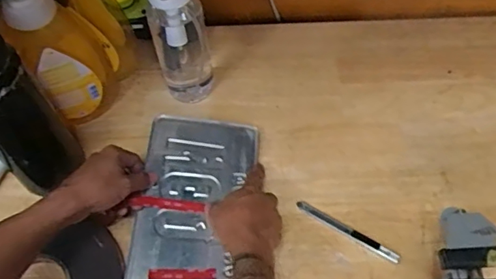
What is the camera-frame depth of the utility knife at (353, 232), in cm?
62.3
